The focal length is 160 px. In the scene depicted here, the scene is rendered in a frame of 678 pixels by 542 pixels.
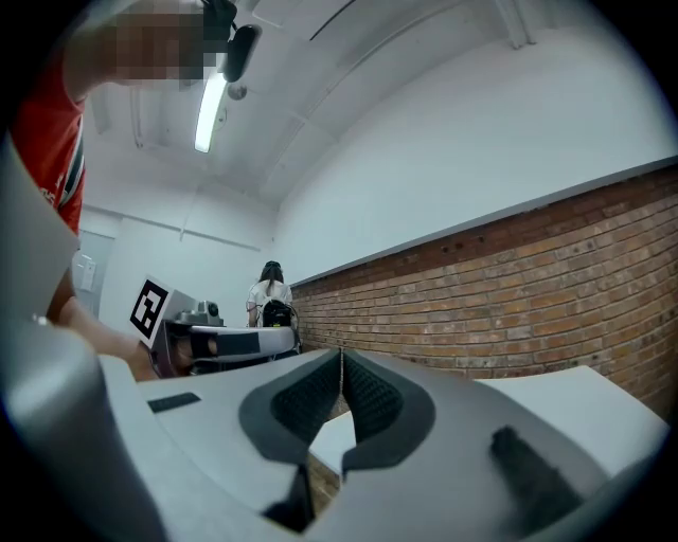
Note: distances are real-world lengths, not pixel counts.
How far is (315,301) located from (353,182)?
3.953 ft

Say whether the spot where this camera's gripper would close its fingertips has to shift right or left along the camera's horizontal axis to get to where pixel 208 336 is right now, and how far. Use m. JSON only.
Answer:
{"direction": "left", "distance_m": 0.117}

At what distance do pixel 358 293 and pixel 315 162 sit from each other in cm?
205.3

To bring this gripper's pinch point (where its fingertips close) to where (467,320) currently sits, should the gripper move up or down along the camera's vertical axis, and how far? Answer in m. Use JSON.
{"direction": "down", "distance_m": 0.190}

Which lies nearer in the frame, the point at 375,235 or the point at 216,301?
the point at 375,235

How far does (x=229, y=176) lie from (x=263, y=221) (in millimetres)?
1000

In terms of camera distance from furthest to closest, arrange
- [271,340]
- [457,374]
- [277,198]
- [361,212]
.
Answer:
[277,198] > [361,212] > [457,374] > [271,340]

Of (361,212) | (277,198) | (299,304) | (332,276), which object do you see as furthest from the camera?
(277,198)

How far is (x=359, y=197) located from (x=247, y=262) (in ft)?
6.68

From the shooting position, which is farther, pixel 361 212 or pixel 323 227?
pixel 323 227

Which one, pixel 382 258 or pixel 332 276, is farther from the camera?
pixel 332 276

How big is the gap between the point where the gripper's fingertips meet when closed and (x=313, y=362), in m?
0.02

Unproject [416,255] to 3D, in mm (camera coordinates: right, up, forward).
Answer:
(461, 89, 922)

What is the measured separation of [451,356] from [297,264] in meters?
1.63

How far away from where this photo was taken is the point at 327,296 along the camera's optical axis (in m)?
1.50

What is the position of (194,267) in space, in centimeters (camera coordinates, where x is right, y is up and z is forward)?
(-204.4, 4.1, 178.1)

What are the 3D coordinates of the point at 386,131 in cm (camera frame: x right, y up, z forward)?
(39.4, 121.4, 112.1)

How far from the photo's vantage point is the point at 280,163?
6.816 feet

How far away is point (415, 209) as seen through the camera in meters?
0.83

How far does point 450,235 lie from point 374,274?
562 millimetres

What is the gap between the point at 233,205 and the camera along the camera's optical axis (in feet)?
7.67

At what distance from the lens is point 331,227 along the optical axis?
4.648 ft

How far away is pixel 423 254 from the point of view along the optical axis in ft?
2.93

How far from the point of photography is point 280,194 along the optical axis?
2661 mm

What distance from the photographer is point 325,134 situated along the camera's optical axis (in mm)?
1663

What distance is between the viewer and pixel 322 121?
5.001 ft

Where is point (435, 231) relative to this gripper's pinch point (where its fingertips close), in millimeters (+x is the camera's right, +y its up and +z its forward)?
(481, 248, 617)
